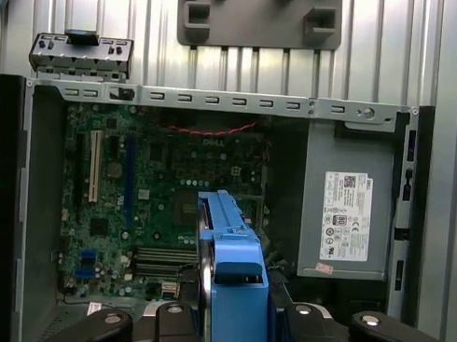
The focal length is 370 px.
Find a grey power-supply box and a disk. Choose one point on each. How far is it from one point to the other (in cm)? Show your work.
Grey power-supply box: at (348, 208), depth ≈ 31.9 cm
Disk: at (230, 277), depth ≈ 13.7 cm
Offset in the image plane ≈ 11.6 cm
Depth offset = 31.9 - 13.7 = 18.2 cm
Straight-line distance = √(offset in the image plane² + depth offset²) = √(11.6² + 18.2²) = 21.6 cm
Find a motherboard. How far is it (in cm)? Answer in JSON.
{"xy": [136, 198], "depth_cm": 45.4}
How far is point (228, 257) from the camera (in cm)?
13.7
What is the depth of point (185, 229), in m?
0.456
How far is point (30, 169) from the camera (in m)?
0.306
